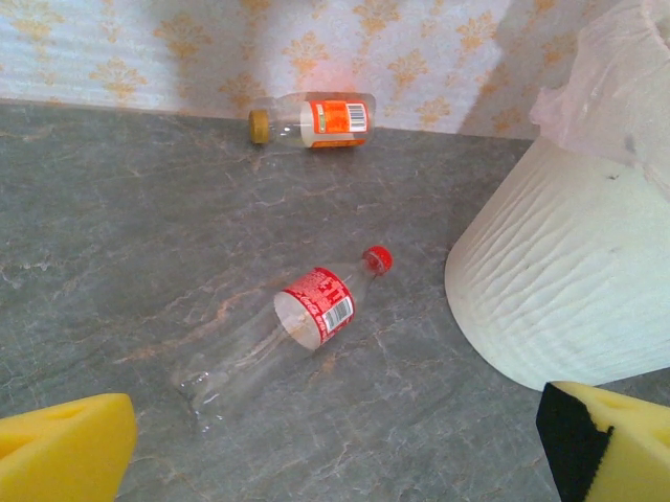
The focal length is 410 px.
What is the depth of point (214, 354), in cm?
36.8
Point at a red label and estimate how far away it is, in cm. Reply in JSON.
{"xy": [321, 293], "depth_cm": 36.2}
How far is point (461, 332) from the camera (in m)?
0.46
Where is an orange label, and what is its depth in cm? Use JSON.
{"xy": [336, 117], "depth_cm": 51.8}
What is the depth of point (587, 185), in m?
0.30
